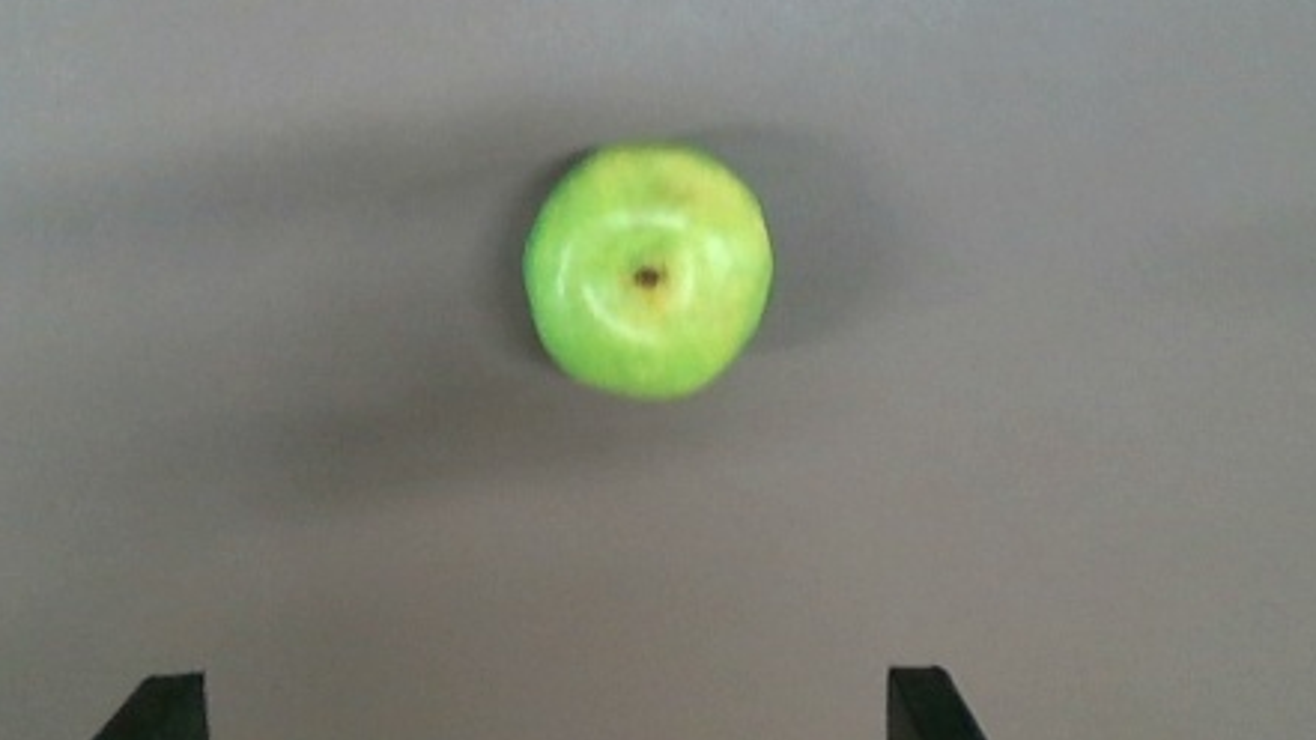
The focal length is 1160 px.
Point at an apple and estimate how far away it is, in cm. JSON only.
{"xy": [649, 249], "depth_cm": 33.7}
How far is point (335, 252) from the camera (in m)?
0.406
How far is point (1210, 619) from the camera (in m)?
0.428
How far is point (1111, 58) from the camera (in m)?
0.383
